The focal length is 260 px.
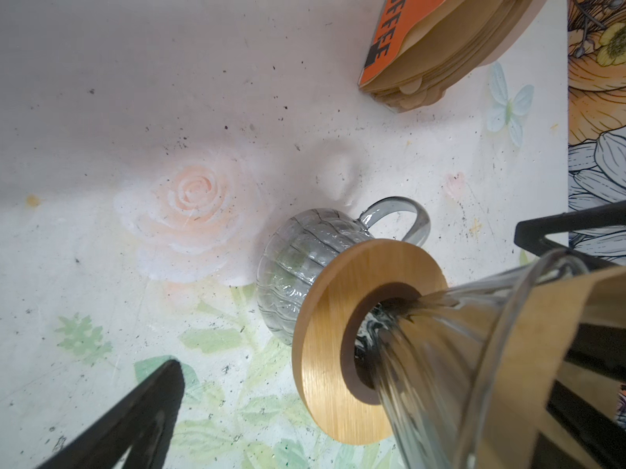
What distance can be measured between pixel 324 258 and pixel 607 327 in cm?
12.0

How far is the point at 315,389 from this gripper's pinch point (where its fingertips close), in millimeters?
32

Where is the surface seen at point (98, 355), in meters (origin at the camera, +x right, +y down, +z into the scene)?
(-0.141, 0.074, 0.176)

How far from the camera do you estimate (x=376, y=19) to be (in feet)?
0.800

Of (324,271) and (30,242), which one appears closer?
(324,271)

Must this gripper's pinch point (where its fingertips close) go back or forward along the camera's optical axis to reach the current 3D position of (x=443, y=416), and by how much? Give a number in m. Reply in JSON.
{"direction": "back", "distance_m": 0.019}

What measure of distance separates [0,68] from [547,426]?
306 mm

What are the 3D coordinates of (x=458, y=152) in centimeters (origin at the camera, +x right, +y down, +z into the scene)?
(17.4, -9.2, 31.3)

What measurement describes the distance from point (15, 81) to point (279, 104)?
0.512ft

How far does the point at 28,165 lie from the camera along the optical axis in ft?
0.495

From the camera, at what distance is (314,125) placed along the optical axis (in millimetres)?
227

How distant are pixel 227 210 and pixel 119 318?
0.098m

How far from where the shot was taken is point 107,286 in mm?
174

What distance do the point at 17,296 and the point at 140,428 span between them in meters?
0.150

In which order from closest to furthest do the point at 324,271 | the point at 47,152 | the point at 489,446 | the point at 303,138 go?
the point at 489,446
the point at 324,271
the point at 47,152
the point at 303,138

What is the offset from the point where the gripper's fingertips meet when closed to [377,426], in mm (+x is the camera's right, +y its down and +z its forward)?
(34, 45, 44)

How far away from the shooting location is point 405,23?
0.205 metres

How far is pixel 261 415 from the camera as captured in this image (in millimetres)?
232

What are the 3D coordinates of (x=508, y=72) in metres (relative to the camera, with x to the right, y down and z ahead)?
(0.257, -0.200, 0.341)

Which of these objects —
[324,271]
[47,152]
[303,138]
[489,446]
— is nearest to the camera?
[489,446]

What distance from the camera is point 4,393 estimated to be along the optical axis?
158mm

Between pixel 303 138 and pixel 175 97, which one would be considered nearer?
pixel 175 97

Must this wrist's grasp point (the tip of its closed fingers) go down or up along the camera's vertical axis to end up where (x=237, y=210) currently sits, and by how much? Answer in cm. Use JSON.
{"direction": "up", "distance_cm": 6.6}

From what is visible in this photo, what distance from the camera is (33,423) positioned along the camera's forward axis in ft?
0.542

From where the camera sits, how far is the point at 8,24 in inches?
5.55

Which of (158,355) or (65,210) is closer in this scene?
(65,210)

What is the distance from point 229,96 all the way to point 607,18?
612 mm
